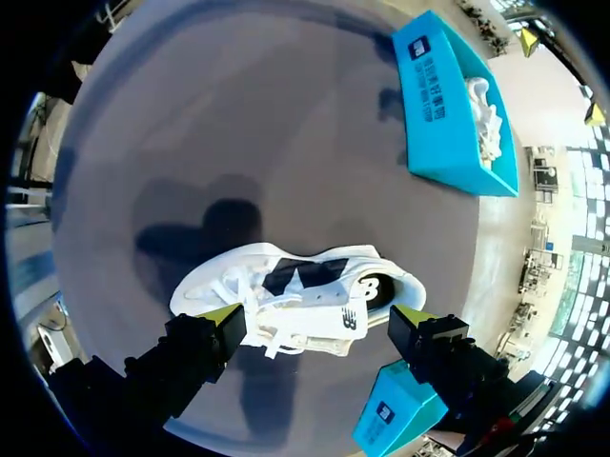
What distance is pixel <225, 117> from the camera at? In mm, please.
Maybe 201 mm.
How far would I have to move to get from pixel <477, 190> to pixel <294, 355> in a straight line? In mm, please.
~506 mm
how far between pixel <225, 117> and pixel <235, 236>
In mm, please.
That's roughly 152 mm.
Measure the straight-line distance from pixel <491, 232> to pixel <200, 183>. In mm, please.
My estimate is 3249 mm.
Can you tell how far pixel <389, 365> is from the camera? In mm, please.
I'd estimate 365 mm.
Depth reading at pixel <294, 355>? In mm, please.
I'd estimate 276 mm.
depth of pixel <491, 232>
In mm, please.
Its depth is about 2100 mm.
